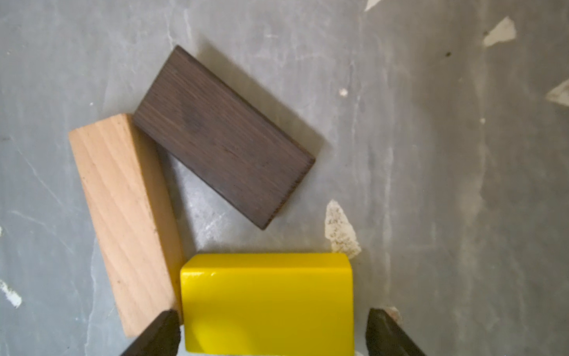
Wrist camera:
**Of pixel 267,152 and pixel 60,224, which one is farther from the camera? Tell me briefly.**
Pixel 60,224, I'd say.

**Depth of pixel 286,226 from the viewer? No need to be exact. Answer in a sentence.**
Pixel 286,226 sits about 103 millimeters away.

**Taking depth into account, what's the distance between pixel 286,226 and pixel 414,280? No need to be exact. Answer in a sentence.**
I'd say 51 millimeters.

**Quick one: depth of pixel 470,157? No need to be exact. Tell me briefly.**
Roughly 97 millimeters.

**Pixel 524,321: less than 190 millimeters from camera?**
Yes

